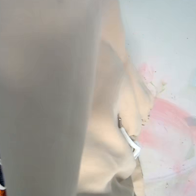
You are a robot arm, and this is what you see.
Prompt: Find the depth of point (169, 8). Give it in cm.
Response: 31.9

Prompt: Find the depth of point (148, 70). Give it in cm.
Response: 30.7

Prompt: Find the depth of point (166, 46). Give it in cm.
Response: 31.7

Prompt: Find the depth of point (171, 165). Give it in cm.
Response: 31.9

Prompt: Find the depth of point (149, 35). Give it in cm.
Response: 30.9

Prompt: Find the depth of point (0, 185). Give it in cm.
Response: 18.0

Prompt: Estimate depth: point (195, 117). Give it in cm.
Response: 33.1

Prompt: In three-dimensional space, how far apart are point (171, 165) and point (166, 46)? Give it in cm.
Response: 18.5

